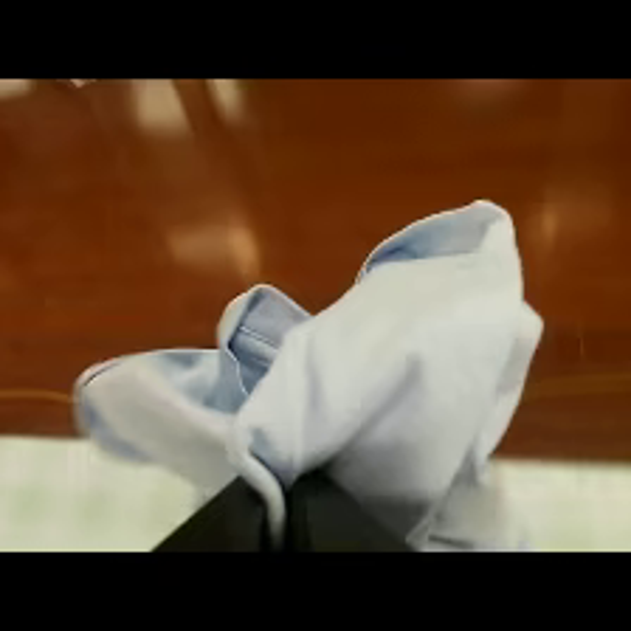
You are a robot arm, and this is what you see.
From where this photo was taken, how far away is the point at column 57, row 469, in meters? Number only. 0.717
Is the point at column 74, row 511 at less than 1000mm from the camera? yes
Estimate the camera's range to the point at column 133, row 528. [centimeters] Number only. 66.2
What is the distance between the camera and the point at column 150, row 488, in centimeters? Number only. 68.1
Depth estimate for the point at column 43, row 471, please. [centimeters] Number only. 71.8
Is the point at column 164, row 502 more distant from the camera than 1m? no
